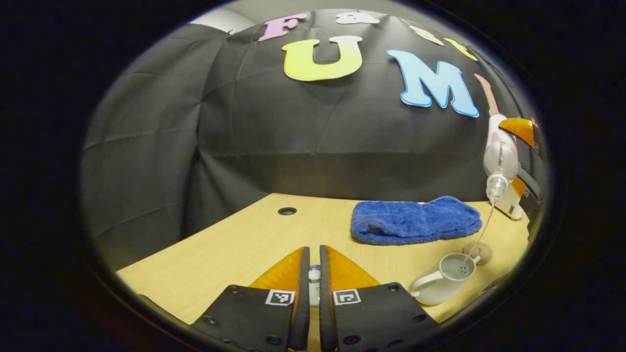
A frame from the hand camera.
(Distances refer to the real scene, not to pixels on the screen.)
Between point [441, 154] and point [442, 209], the distance is 8.9 inches.
Between point [379, 108] and point [202, 120], the distance is 31.4 inches.
Between point [319, 201] and point [218, 171], the distance is 18.8 inches.
The distance between the camera and point [442, 209] comes out to 13.3 inches.
The distance between the camera and point [379, 108] comes out to 17.7 inches.
In camera coordinates, point [202, 120] has a depth of 23.0 inches.
The range from the camera to point [319, 201] is 22.5 inches.
